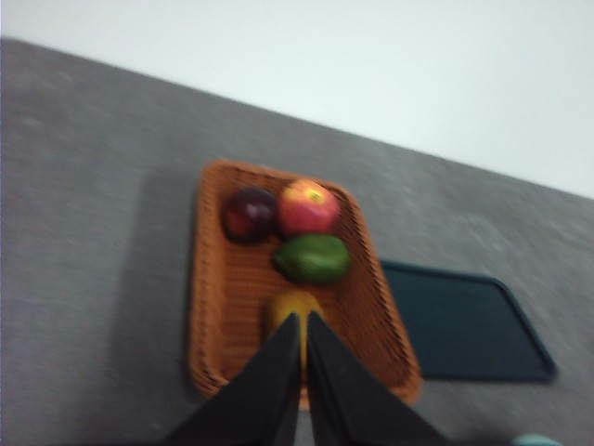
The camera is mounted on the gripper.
Q: Operator question: is the red fruit at (x=251, y=211) on the right of the gripper? True or false?
A: false
Q: Report the depth value at the red fruit at (x=251, y=211). (Unit: inches)
A: 17.5 inches
Q: State the lateral offset of the green fruit at (x=312, y=257) with respect to the gripper tips. (Unit: inches)
A: 0.3 inches right
Q: From the wrist camera, does the basket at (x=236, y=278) show up left or right of the gripper?
A: left
